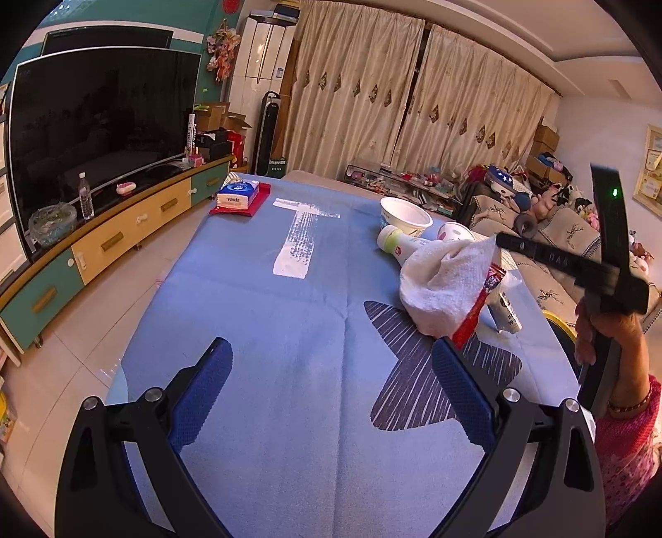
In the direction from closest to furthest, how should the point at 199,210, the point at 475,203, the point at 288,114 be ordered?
the point at 199,210
the point at 475,203
the point at 288,114

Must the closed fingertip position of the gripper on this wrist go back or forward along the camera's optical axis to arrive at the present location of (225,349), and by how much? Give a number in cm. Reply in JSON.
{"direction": "back", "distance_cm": 3.0}

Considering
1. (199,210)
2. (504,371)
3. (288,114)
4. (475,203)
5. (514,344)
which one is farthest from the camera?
(288,114)

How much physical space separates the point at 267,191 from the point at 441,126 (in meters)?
2.718

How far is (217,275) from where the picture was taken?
10.18 inches

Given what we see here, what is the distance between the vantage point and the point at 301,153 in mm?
2650

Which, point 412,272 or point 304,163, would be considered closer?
point 412,272

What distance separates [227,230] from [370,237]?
0.220 meters

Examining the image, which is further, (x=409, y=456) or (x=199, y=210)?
(x=199, y=210)

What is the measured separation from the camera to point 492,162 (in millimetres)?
2267

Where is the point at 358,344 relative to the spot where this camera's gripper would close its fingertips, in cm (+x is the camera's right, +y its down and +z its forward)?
(2.8, 3.2, 10.0)

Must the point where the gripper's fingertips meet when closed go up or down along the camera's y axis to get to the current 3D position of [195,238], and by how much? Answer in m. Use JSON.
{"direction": "up", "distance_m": 0.079}

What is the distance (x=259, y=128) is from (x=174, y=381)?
8.157 feet

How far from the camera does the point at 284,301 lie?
252 millimetres

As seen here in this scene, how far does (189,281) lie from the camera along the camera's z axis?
241 mm

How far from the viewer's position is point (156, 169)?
1322mm

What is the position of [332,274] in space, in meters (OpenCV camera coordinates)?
(0.004, 0.001, 0.306)

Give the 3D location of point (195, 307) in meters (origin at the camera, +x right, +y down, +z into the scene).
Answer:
(-0.127, 0.033, 0.218)

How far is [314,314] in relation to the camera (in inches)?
9.81

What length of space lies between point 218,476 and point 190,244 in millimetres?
265

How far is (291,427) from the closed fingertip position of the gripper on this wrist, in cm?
8.3

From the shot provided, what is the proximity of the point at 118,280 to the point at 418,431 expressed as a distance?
4.921 ft

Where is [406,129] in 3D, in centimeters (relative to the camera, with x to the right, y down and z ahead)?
(86.5, -159.3, 241.7)

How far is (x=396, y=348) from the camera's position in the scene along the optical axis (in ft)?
0.774

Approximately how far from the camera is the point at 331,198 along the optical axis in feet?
1.513

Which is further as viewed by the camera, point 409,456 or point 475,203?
point 475,203

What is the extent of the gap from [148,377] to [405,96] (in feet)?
9.779
